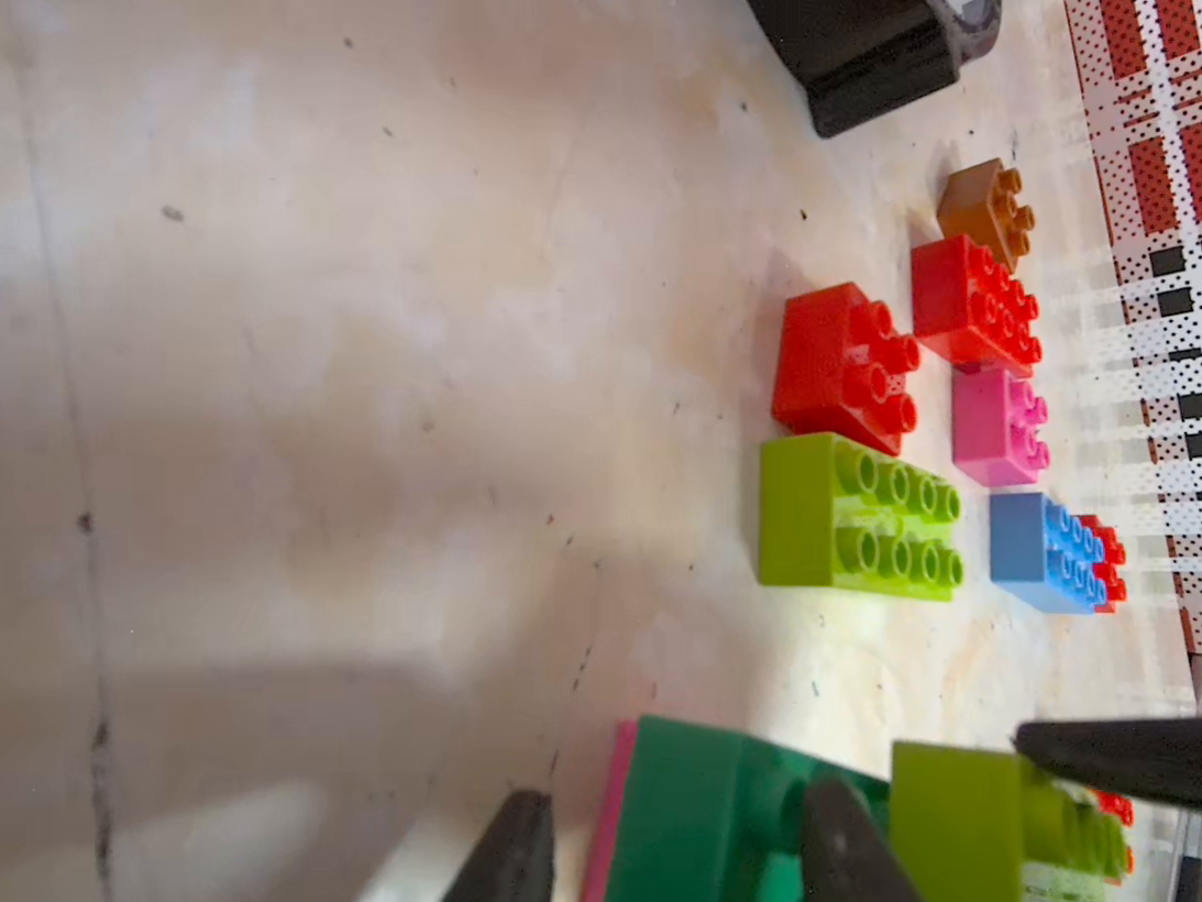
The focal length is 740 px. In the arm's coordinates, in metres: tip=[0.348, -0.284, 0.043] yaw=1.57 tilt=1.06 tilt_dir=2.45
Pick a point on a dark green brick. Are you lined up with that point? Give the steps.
Dark green brick: at (690, 895)
Spot straight below the gripper: (670, 824)
Gap right in the image ~ 0.000 m
Gap up in the image ~ -0.007 m
Image right, in the arm's axes = (cos(yaw), sin(yaw)) = (cos(1.57), sin(1.57)) = (0.001, 1.000)
Image up, in the arm's axes = (-sin(yaw), cos(yaw)) = (-1.000, 0.001)
Move = gap right * image right + gap up * image up = 0.000 * (0.001, 1.000) + (-0.007) * (-1.000, 0.001) = (0.007, 0.000) m
Goal = tip + move = (0.348, -0.284) + (0.007, 0.000) = (0.355, -0.284) m
Distance to move = sqrt(0.007**2 + 0.000**2) = 0.007 m
Lined up (within 0.02 m)? 0.007 < 0.02, so yes
